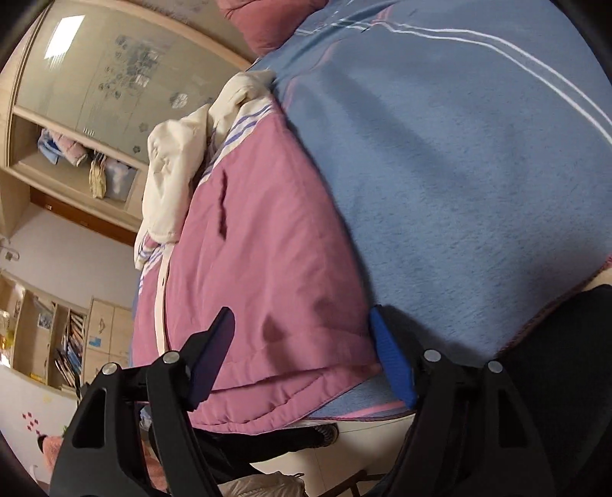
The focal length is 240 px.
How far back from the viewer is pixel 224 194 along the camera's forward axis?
0.24 m

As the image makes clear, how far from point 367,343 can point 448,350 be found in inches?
1.53

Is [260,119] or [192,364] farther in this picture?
[260,119]

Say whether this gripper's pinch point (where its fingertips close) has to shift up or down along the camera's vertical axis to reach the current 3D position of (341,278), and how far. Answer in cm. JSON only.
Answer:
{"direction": "up", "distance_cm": 2.2}

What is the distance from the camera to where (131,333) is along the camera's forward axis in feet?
4.44

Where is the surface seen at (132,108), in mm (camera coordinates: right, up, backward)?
(-879, 726, -807)

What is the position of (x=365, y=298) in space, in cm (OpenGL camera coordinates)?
(3.2, -2.5, -11.7)

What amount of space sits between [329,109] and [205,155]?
0.24m

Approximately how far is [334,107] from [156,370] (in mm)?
198

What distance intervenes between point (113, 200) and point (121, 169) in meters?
0.29

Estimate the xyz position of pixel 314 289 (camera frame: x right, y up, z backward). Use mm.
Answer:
(6, -19, -111)

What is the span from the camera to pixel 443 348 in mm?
86

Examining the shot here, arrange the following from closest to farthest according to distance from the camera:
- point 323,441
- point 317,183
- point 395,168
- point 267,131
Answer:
point 395,168 < point 317,183 < point 267,131 < point 323,441

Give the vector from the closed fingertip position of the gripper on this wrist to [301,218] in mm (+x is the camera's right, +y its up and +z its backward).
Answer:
(-2, 54, -3)

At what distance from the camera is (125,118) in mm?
828

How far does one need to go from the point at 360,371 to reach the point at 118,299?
2.36m

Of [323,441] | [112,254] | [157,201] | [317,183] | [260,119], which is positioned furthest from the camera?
[112,254]

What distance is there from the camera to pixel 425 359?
68mm

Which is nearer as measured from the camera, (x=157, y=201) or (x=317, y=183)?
(x=317, y=183)

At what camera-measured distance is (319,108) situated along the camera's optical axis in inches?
6.85

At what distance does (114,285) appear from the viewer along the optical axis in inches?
66.12

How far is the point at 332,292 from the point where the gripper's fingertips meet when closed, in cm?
2.9

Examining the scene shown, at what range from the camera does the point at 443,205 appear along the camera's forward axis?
0.10m

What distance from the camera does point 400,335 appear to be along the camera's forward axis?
0.09 meters

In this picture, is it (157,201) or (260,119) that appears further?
(157,201)

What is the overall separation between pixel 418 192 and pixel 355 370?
0.304ft

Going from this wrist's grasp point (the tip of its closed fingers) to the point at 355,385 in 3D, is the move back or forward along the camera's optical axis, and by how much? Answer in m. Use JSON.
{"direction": "back", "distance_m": 0.032}
